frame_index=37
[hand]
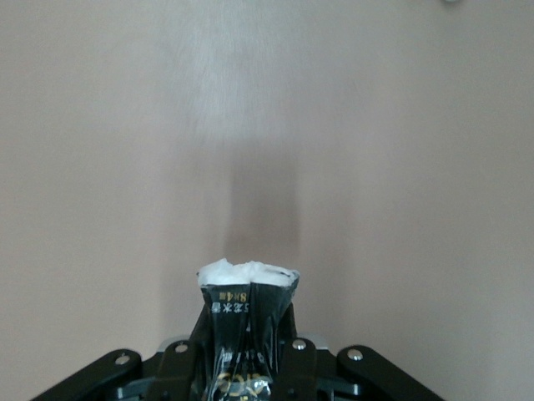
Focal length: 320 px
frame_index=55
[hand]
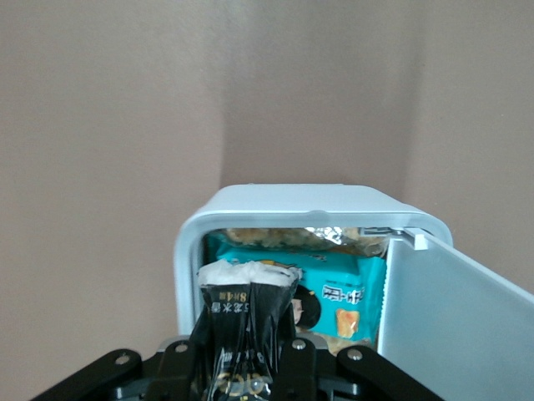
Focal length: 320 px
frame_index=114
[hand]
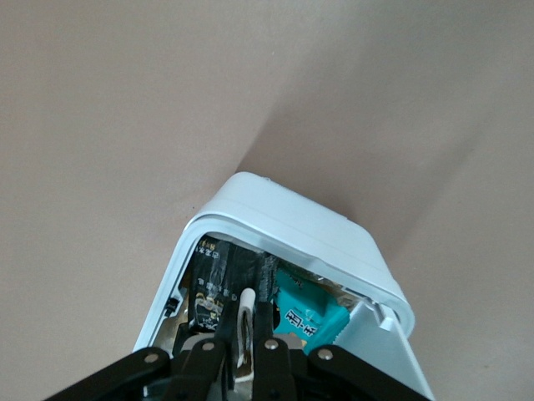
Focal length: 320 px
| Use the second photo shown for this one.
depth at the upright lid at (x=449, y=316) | 14.6 cm |
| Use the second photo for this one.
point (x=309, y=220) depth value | 16.3 cm |
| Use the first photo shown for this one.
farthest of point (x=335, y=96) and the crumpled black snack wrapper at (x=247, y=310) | Point (x=335, y=96) |
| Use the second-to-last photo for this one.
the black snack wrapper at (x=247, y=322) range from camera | 12.1 cm |
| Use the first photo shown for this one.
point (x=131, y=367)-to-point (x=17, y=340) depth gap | 12.4 cm |
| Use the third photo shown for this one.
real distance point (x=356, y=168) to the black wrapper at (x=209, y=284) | 15.5 cm |
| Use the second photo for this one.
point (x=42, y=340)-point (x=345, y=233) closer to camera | Point (x=345, y=233) |
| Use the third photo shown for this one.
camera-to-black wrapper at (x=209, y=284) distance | 20.3 cm |
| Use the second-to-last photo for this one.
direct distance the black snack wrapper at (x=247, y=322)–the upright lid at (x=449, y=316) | 9.4 cm |
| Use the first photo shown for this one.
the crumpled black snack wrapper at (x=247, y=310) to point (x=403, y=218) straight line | 15.6 cm |
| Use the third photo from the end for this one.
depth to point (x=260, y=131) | 21.9 cm |
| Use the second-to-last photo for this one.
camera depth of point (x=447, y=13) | 24.7 cm |
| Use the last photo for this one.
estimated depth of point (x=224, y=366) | 11.9 cm |
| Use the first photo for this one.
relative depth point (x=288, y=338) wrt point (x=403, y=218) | -11.0 cm |
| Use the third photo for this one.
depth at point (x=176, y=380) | 9.2 cm |
